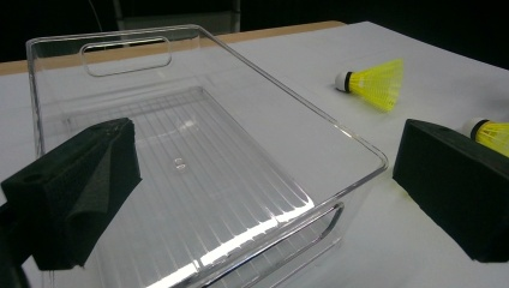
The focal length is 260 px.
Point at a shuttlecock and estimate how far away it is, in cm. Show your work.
Location: (373, 83)
Edge pixels: (368, 68), (377, 107)
Apparent size = sqrt((377 - 368)^2 + (107 - 68)^2) = 40 px
Real size ≈ 5.0 cm
Depth = focal length * real size / apparent size = 260 * 5.0 / 40 = 32.5 cm
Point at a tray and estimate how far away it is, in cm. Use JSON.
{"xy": [240, 207], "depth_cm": 20.3}
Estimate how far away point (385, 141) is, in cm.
28.8
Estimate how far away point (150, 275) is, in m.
0.157
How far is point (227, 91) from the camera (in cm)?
27.9
